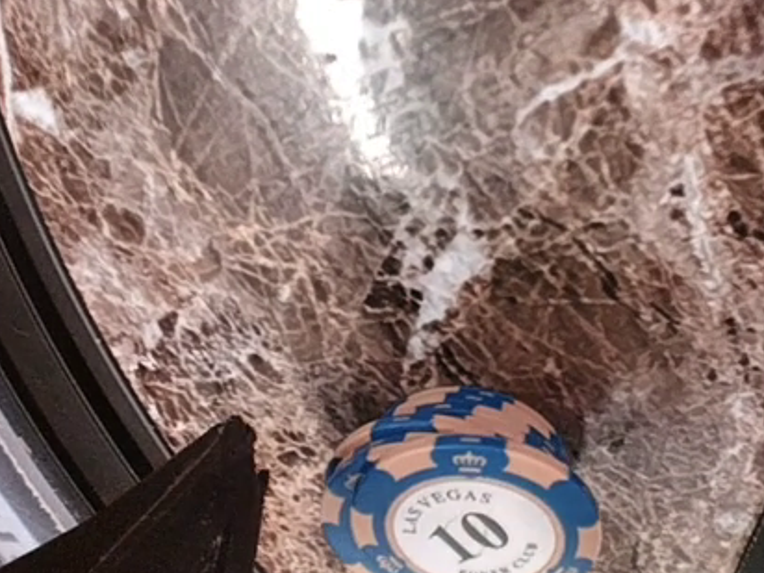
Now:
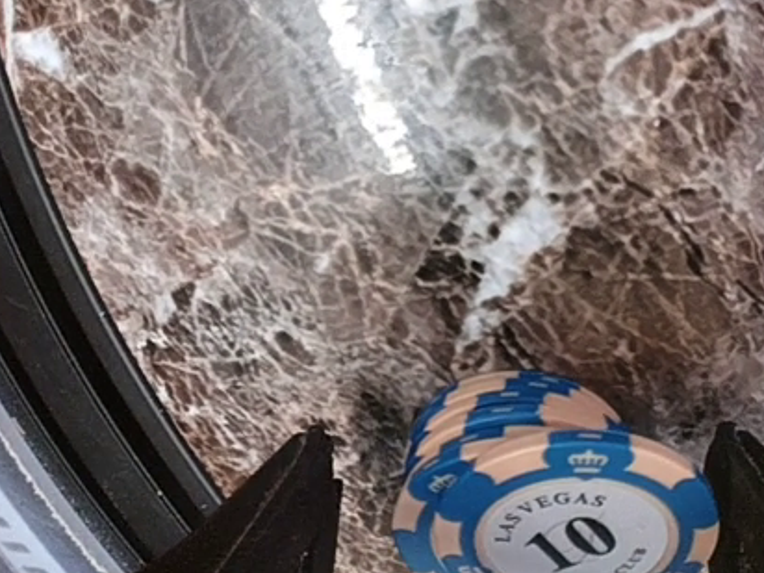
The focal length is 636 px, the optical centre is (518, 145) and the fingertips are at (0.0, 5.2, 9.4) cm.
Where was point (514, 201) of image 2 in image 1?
[444, 236]
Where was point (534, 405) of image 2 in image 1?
[462, 415]
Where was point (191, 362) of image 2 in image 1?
[177, 382]
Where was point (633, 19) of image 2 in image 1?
[539, 74]
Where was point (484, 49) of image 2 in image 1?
[411, 105]
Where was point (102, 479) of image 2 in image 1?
[102, 491]
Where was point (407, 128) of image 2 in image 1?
[348, 175]
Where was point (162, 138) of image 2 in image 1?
[144, 186]
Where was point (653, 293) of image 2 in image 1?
[574, 316]
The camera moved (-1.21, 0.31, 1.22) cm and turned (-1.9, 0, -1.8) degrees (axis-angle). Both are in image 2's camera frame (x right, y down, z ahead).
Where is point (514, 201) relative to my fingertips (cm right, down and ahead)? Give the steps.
Same point in image 1: (444, 236)
Lens distortion: small
Corrected for the turn = (444, 236) rotated by (1.9, 0, 1.8) degrees = (442, 212)
Parallax in x = 442 - 514 = -72 px
Pixels from centre = 442 - 518 = -76 px
Depth = (focal length * move right - pixels from centre * move ahead) / parallax = (636 * (-1.21) - (-76) * 1.22) / (-72) = (-769.56 - (-92.72)) / (-72) = -676.84 / (-72) = 9.4 cm
Right of the camera = (x - centre x) * depth / focal length = (514 - 518) * 9.4 / 636 = -0.1 cm
Down from the camera = (y - centre y) * depth / focal length = (201 - 145) * 9.4 / 636 = 0.8 cm
From the fingertips = (right, down, depth) - fingertips = (-0.1, 0.8, 9.4) - (0.0, 5.2, 9.4) = (-0.1, -4.4, 0.0) cm
Would closing now pinch that exact spot? no
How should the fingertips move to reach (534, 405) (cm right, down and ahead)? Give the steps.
Same point in image 1: (462, 415)
Lens distortion: too large to triangulate
Estimated depth ≈ 8.6 cm
Right of the camera ≈ 0.2 cm
Down from the camera ≈ 3.7 cm
From the fingertips = (right, down, depth) - fingertips = (0.2, 3.7, 8.6) - (0.0, 5.2, 9.4) = (0.2, -1.5, -0.8) cm
Would closing now pinch that exact spot? maybe
